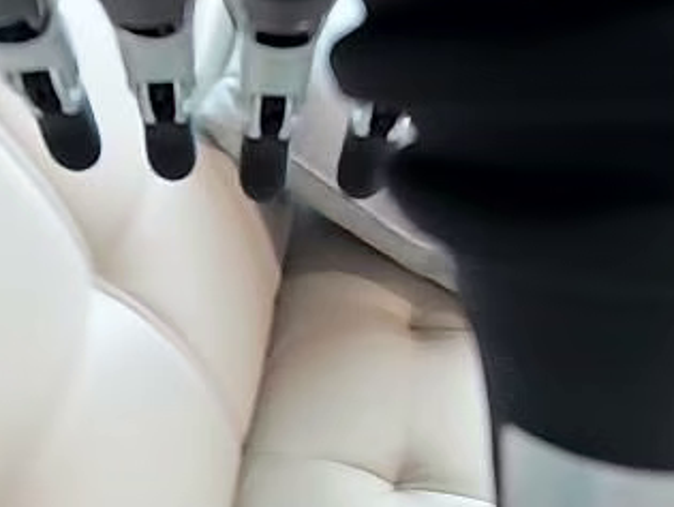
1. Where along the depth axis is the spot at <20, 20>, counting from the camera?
11.6 centimetres.
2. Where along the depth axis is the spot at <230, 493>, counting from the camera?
60.6 centimetres.
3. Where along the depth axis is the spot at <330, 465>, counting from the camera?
65.5 centimetres.
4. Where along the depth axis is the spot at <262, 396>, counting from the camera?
69.3 centimetres.
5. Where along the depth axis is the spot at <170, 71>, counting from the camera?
15.6 centimetres.
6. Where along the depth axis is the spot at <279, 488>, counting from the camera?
62.8 centimetres.
